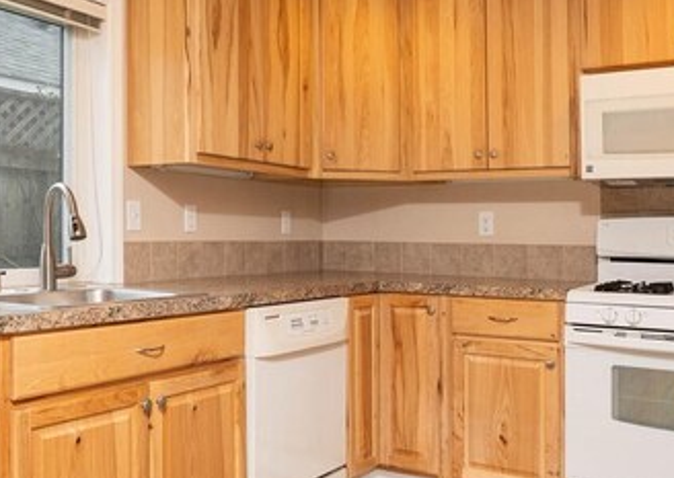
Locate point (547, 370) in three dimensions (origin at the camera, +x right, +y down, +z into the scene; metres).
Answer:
(0.74, 0.46, 2.73)

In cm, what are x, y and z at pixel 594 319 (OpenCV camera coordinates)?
(86, 27, 262)

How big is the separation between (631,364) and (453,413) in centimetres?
68

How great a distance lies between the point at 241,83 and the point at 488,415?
1516mm

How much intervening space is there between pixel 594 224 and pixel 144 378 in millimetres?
2017

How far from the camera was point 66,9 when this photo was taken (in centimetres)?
246

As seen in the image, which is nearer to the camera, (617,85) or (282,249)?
(617,85)

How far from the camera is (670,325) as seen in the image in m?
2.49

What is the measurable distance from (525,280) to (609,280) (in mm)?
333

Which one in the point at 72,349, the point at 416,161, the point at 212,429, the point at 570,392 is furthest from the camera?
the point at 416,161

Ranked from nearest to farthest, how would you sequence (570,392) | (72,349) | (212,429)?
(72,349) → (212,429) → (570,392)

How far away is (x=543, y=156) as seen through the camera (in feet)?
9.86

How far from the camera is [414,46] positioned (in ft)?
10.7

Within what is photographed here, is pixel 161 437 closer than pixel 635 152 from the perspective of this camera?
Yes

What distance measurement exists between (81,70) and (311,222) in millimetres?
1457

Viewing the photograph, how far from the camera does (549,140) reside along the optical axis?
9.82 ft

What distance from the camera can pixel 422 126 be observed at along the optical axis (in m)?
3.24

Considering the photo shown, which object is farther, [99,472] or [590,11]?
[590,11]

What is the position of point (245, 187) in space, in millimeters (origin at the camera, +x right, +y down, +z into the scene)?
(-399, -224, 3294)

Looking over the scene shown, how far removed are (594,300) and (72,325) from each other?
171 cm

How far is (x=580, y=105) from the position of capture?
2.89 metres

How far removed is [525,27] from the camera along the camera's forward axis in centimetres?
303

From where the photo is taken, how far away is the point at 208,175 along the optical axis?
119 inches
